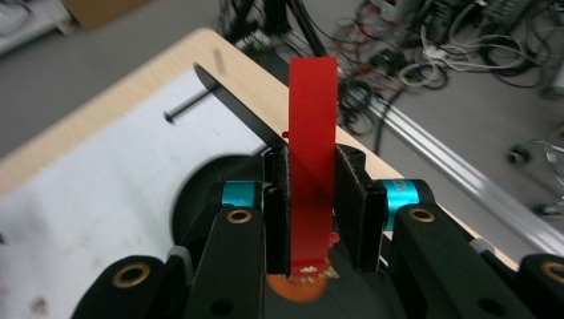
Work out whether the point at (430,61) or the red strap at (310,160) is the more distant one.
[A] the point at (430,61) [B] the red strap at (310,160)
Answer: [A]
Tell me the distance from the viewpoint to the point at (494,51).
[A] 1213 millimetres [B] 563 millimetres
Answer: [A]
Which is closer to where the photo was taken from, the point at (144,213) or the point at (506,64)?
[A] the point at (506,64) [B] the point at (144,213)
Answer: [B]
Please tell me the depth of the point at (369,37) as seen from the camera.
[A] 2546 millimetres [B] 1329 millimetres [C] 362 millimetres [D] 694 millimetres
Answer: [B]
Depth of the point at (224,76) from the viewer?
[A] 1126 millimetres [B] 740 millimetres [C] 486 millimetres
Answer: [C]
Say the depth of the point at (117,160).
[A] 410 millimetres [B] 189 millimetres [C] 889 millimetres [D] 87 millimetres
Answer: [A]
